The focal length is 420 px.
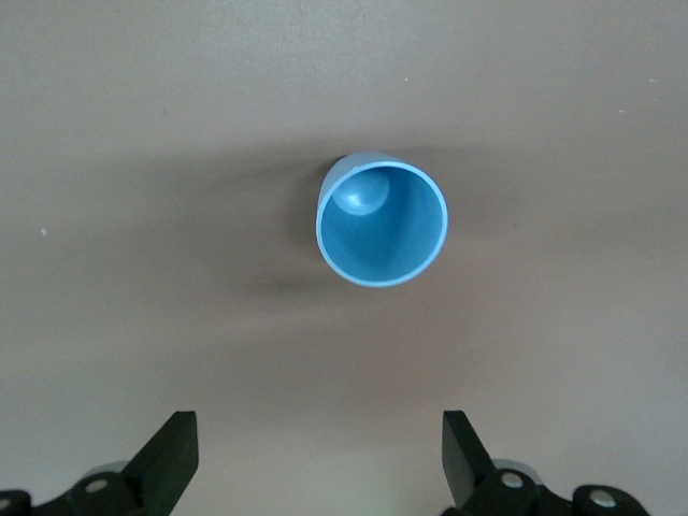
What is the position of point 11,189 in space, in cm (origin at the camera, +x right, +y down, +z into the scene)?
(-25.6, -5.6, 31.5)

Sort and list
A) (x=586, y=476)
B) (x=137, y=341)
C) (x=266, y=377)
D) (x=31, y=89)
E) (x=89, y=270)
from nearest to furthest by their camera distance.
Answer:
(x=31, y=89), (x=89, y=270), (x=137, y=341), (x=266, y=377), (x=586, y=476)

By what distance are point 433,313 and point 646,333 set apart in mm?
240

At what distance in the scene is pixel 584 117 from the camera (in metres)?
0.34

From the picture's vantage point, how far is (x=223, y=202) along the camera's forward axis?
0.34 metres

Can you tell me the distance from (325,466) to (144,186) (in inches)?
13.71

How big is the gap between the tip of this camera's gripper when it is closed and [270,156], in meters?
0.22

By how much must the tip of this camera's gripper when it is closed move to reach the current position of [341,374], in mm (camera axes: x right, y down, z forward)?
(4, 50, 255)

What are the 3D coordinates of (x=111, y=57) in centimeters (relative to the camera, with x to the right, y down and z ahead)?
(-16.4, -14.3, 28.7)

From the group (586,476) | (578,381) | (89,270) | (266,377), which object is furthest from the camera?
(586,476)

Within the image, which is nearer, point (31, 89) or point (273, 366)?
point (31, 89)

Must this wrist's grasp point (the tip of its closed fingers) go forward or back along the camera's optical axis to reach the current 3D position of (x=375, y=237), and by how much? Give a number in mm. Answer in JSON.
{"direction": "forward", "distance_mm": 155}

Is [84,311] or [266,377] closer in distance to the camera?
[84,311]

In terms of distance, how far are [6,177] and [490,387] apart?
477 mm

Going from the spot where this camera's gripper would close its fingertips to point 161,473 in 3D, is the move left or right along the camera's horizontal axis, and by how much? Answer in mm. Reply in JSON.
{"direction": "left", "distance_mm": 45}

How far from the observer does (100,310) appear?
1.191ft

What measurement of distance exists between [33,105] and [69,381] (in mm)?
245

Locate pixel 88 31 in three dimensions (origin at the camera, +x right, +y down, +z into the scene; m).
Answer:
(-0.175, -0.156, 0.280)

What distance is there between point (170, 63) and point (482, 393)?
422mm

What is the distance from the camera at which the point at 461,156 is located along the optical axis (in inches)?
13.46

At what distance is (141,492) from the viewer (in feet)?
0.37

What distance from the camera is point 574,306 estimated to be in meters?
0.42

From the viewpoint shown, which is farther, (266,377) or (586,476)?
(586,476)

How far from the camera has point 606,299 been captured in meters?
0.42

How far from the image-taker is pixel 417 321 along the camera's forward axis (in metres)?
0.40

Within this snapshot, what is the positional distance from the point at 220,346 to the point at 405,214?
8.43 inches

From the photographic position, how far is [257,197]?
33.8 centimetres
